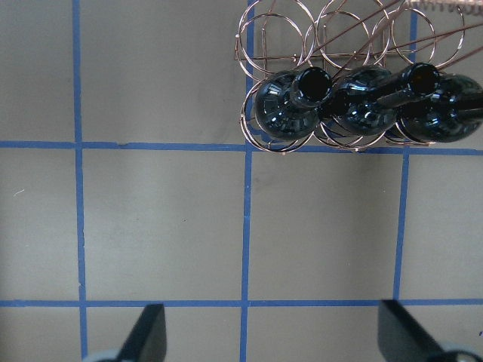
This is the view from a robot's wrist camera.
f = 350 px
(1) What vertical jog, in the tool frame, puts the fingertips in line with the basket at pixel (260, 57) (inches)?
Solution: In the wrist camera image, the vertical offset of the basket at pixel (260, 57) from the gripper's pointing line is 8.0 inches up.
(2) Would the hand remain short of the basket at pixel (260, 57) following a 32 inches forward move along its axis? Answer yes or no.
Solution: No.
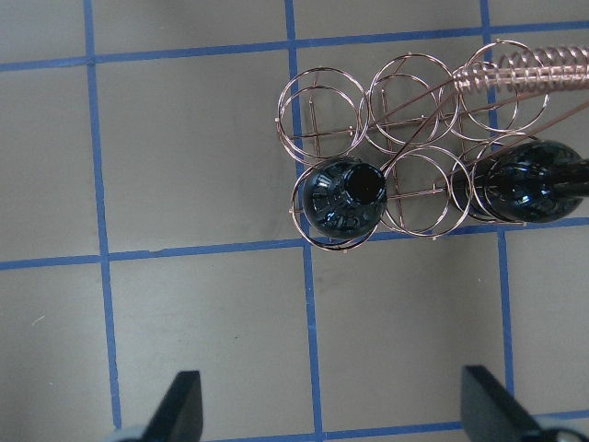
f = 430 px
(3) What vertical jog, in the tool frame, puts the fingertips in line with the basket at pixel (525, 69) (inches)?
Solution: In the wrist camera image, the vertical offset of the basket at pixel (525, 69) from the gripper's pointing line is 4.9 inches up.
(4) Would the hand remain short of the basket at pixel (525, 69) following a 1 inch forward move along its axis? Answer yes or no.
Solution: Yes.
